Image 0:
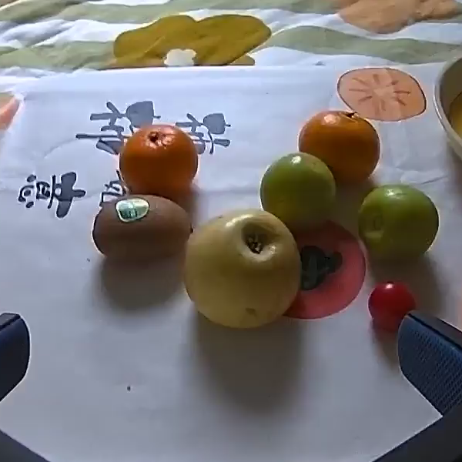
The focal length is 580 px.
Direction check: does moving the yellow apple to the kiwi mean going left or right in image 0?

left

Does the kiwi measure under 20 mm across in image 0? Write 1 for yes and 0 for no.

0

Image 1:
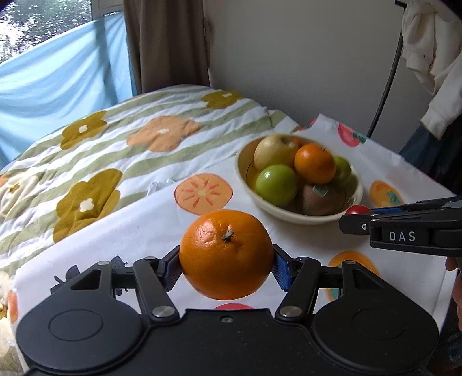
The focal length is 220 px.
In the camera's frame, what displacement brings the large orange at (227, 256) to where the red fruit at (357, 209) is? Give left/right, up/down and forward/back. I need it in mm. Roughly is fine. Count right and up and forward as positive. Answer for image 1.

127, 21, 73

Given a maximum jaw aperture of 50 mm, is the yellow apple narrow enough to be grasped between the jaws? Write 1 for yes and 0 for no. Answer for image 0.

0

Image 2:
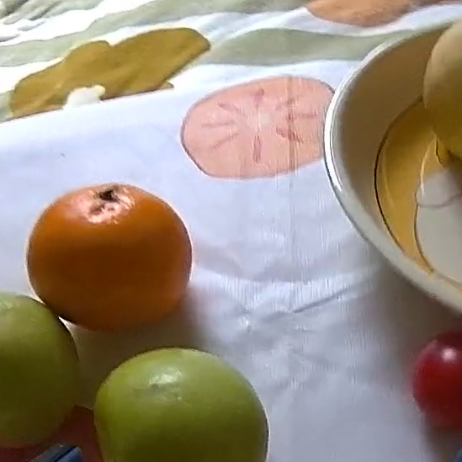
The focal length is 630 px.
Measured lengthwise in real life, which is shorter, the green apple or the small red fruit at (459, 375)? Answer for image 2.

small red fruit

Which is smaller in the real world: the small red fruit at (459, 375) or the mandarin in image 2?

small red fruit

